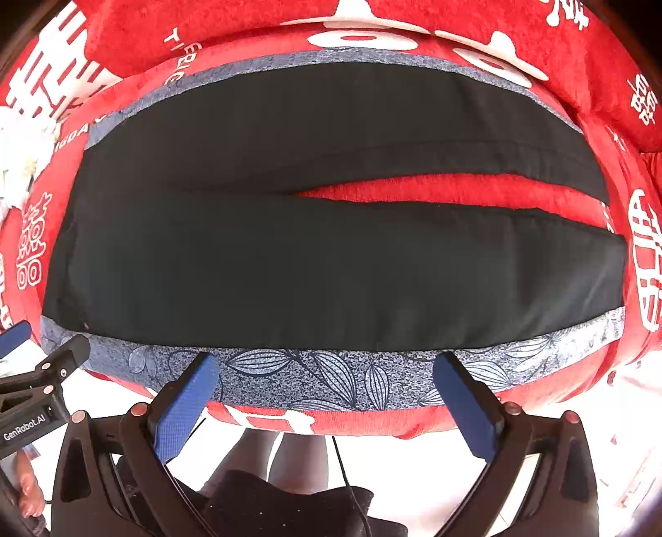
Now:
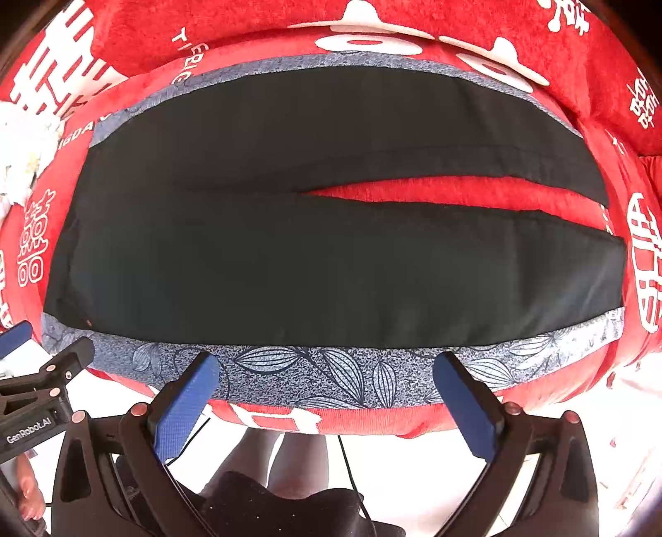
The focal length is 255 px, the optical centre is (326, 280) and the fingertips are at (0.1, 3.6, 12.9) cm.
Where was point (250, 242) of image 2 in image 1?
[242, 245]
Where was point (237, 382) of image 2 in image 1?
[230, 385]
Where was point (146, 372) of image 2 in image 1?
[142, 374]
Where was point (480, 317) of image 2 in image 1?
[479, 317]
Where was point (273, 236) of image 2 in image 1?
[265, 238]
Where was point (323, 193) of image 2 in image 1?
[314, 194]
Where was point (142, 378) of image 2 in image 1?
[138, 380]
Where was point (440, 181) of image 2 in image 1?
[434, 179]
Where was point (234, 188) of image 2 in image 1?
[227, 189]
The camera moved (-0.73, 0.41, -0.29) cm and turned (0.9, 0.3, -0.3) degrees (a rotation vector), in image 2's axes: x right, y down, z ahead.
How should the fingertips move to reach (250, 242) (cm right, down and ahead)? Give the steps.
In image 1: (242, 245)
Lens distortion: too large to triangulate
Depth ≈ 16.6 cm
Right of the camera ≈ -5.1 cm
Down from the camera ≈ -2.6 cm
From the fingertips = (right, down, depth) - fingertips = (-5.1, -2.6, 16.6) - (0.1, 3.6, 12.9) = (-5.2, -6.2, 3.7) cm
Is that point where the fingertips would close? no
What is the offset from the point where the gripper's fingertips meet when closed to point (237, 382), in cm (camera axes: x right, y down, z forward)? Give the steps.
In image 1: (230, 385)
Lens distortion: too large to triangulate
Depth ≈ 18.0 cm
Right of the camera ≈ -7.0 cm
Down from the camera ≈ 8.1 cm
From the fingertips = (right, down, depth) - fingertips = (-7.0, 8.1, 18.0) - (0.1, 3.6, 12.9) = (-7.1, 4.5, 5.1) cm
Is that point where the fingertips would close? no
